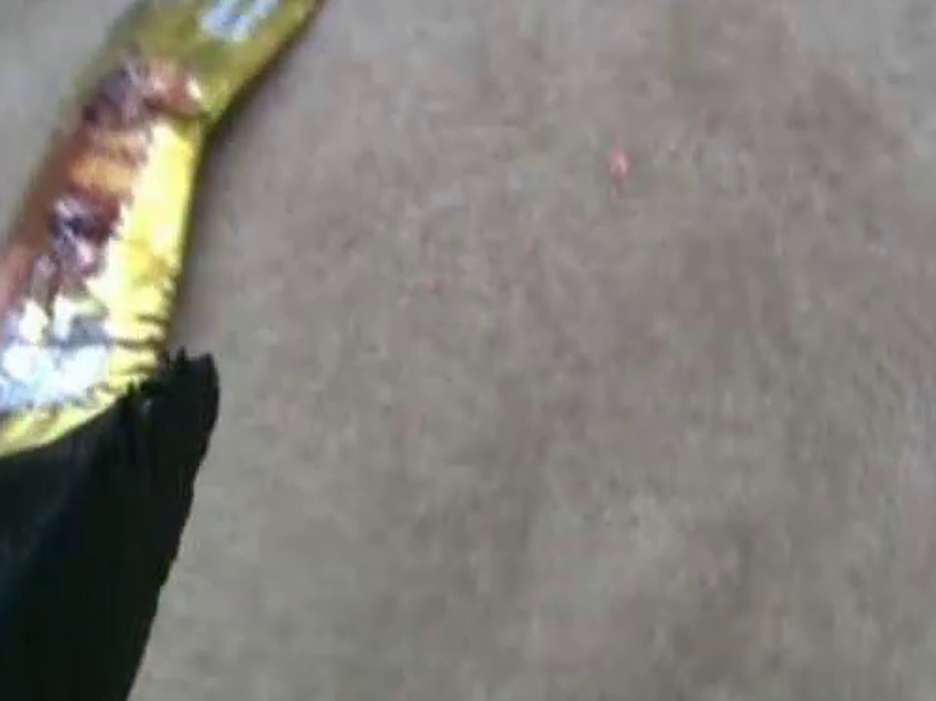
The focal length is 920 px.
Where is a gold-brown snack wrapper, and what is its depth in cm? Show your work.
Location: (104, 241)
Opposite edges: (17, 209), (179, 283)
Size in pixels = √((179 - 17)² + (283 - 209)²) = 178 px
Actual size ≈ 6.2 cm
Distance from the camera = focal length × actual size / size in pixels = 920 × 6.2 / 178 = 32.0 cm
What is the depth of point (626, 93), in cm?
34.8
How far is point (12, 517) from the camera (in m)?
0.08
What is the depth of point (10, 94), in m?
0.35
